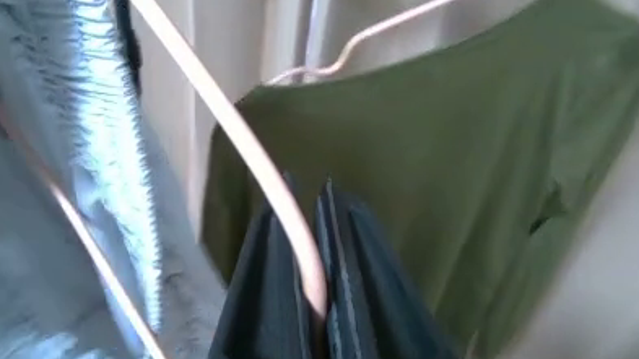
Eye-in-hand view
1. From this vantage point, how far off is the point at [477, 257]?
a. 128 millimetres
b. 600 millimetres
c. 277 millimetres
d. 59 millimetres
b
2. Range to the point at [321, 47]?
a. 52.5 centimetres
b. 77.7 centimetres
b
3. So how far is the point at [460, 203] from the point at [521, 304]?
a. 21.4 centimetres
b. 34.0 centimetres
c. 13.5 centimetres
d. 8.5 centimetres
a
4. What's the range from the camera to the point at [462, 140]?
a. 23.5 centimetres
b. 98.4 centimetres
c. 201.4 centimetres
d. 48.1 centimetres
d
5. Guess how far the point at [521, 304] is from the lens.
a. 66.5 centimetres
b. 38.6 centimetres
a
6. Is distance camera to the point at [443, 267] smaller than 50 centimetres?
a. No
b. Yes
a
